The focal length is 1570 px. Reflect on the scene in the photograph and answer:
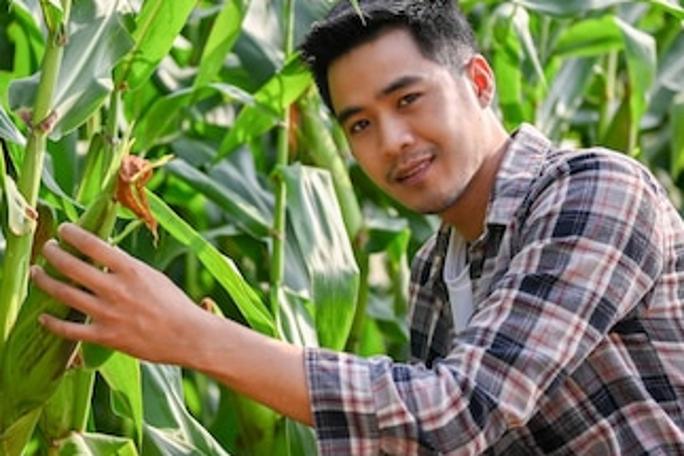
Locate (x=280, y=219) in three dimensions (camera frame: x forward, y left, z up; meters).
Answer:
(2.25, 0.09, 0.01)

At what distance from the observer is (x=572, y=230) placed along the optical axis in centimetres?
183

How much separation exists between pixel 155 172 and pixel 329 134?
1.14 ft

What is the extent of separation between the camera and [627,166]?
1892 millimetres

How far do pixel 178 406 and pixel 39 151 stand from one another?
1.50 ft

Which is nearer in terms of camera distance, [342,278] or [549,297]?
[549,297]

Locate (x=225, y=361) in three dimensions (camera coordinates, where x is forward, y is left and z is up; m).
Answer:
(1.66, 0.12, -0.14)

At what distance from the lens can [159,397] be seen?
6.55 feet

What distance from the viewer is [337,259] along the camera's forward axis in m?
2.18

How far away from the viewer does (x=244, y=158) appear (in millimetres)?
2449

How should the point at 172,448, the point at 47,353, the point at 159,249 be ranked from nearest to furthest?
the point at 47,353
the point at 172,448
the point at 159,249

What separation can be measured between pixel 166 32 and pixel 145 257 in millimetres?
482

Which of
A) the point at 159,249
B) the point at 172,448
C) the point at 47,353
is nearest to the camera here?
the point at 47,353

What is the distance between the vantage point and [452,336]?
215 cm

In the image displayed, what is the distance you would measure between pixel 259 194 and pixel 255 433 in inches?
14.1

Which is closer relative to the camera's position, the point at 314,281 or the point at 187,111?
the point at 314,281

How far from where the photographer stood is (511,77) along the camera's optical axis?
8.90 ft

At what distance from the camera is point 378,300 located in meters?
2.80

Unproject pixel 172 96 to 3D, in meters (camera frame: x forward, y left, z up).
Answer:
(2.03, 0.22, 0.17)

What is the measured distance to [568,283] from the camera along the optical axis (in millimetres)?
1796

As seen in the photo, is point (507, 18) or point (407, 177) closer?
point (407, 177)

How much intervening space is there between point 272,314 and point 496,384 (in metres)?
0.48

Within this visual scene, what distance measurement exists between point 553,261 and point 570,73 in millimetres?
1203
